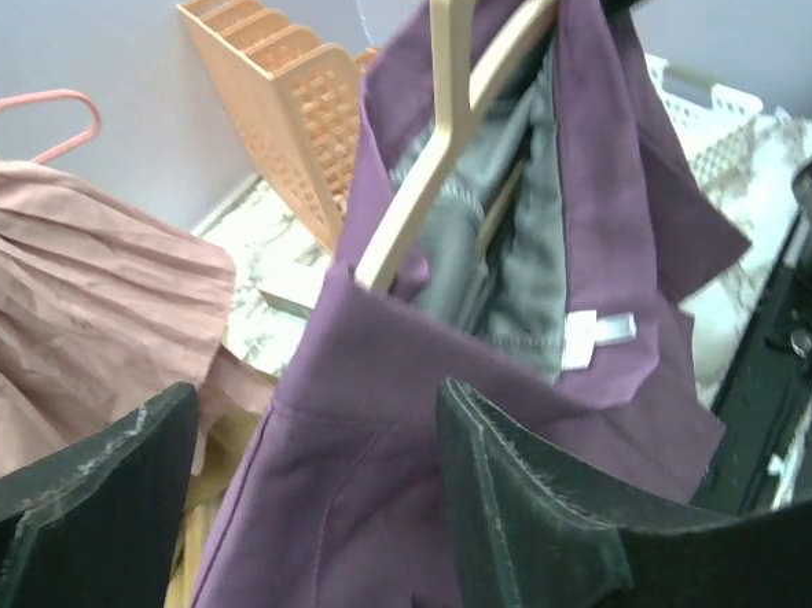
In the direction the fingers point, how far is the pink garment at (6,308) ahead of the jaws? A rough figure will do. Answer in a sentence.
The remaining forward travel before the fingers are even with the pink garment is 7 inches.
Which way should the end effector shift to line up with the pink garment, left or right? Answer in a sentence.
To reach the pink garment, the hand has to go left.
